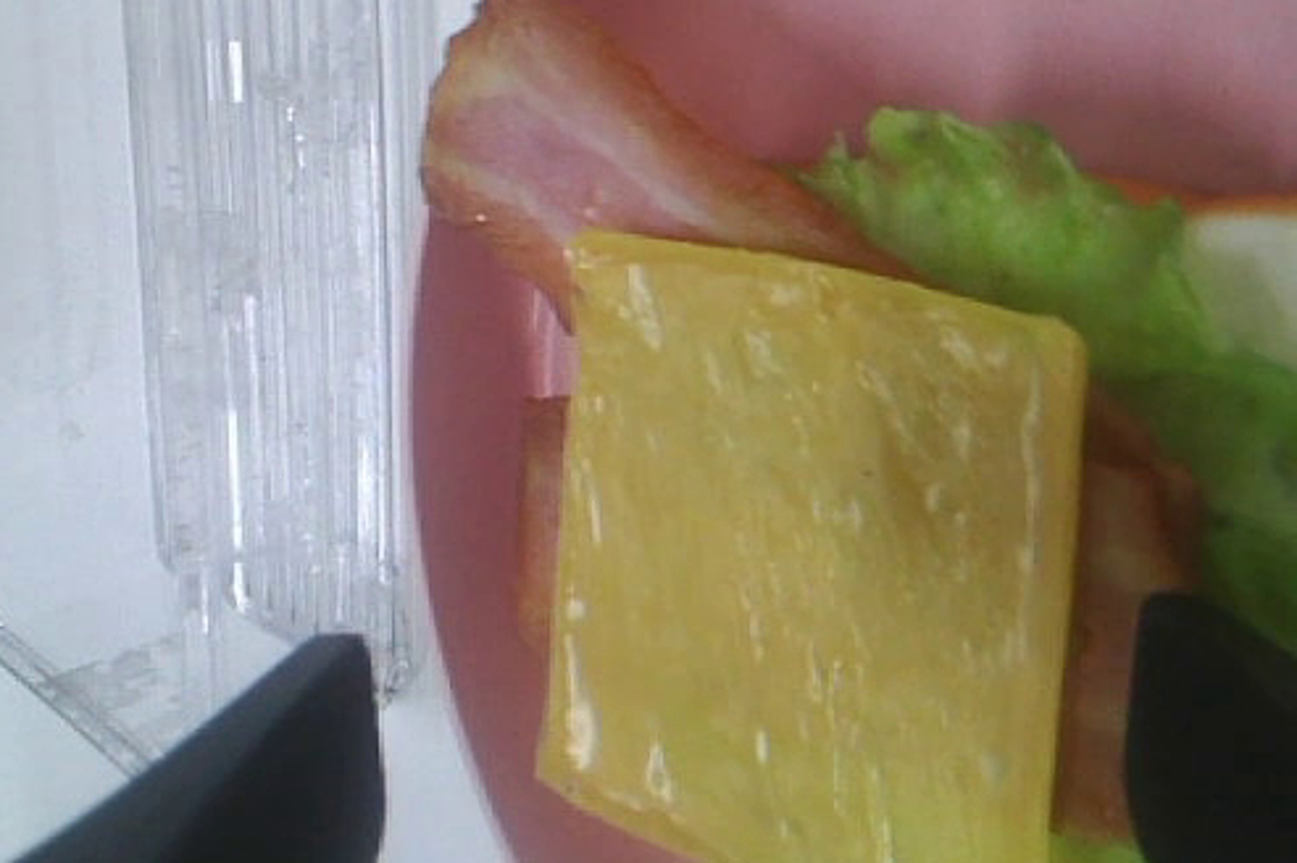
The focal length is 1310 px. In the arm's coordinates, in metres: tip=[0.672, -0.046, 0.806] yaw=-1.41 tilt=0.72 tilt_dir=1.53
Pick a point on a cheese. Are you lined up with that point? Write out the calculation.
Cheese: at (795, 603)
Spot straight below the gripper: (944, 586)
Gap right in the image ≈ -0.021 m
Gap up in the image ≈ -0.008 m
Image right, in the arm's axes = (cos(yaw), sin(yaw)) = (cos(-1.41), sin(-1.41)) = (0.160, -0.987)
Image up, in the arm's axes = (-sin(yaw), cos(yaw)) = (0.987, 0.160)
Move = gap right · image right + gap up · image up = -0.021 · (0.160, -0.987) + (-0.008) · (0.987, 0.160) = (-0.011, 0.019) m
Goal = tip + move = (0.672, -0.046) + (-0.011, 0.019) = (0.661, -0.027) m
Length of the move = √((-0.011)² + 0.019²) = 0.022 m
Lined up (within 0.02 m)? 0.022 ≥ 0.02, so no
